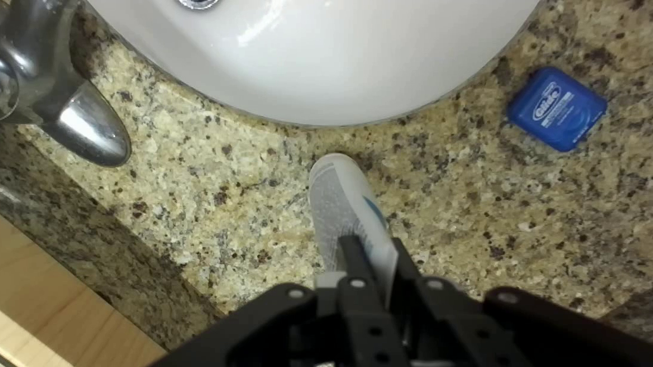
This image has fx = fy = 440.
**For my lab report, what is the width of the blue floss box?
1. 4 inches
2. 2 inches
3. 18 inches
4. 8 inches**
2

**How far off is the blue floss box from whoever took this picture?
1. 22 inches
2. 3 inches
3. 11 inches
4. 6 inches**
3

